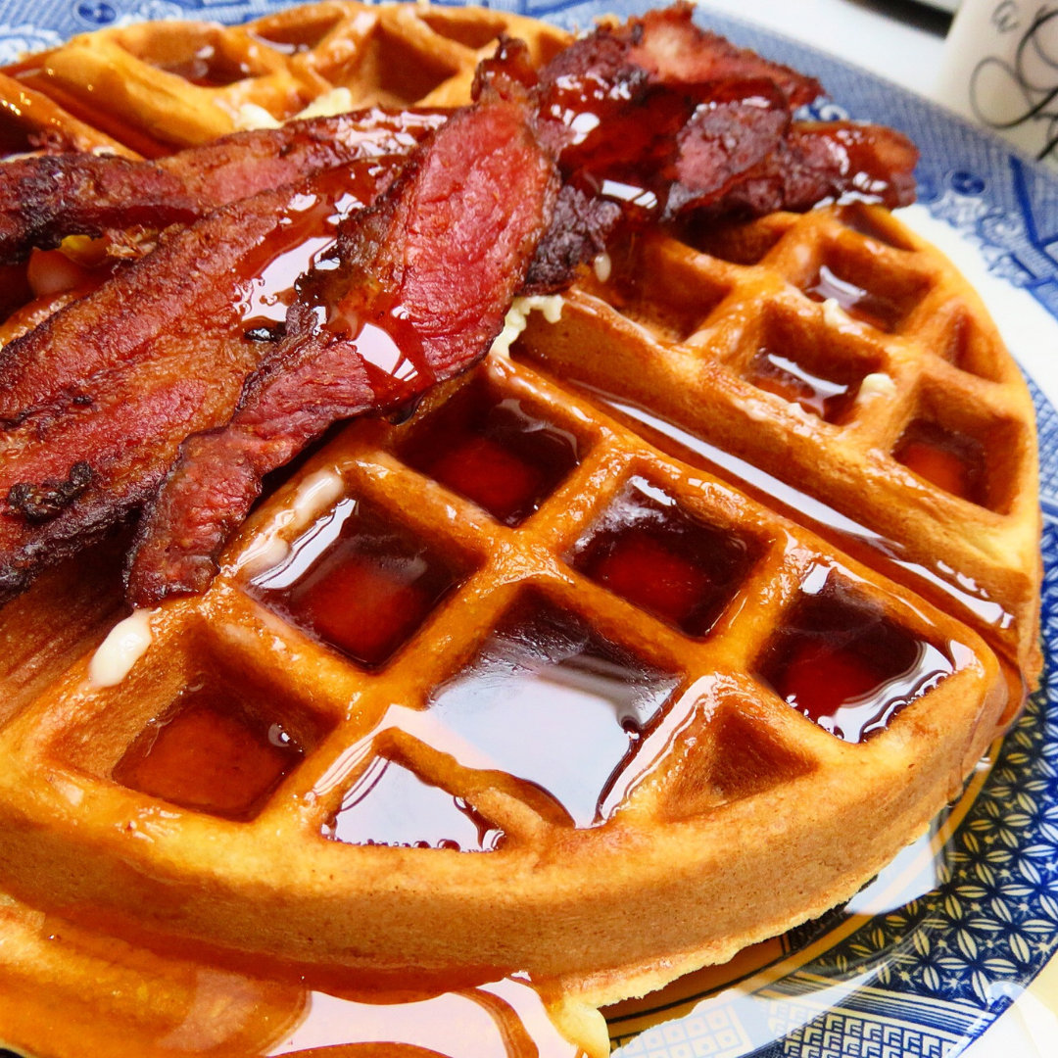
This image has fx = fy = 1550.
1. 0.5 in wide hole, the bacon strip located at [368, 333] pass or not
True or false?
false
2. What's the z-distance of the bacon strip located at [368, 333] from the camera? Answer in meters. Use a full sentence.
The range from the camera to the bacon strip located at [368, 333] is 0.249 m.
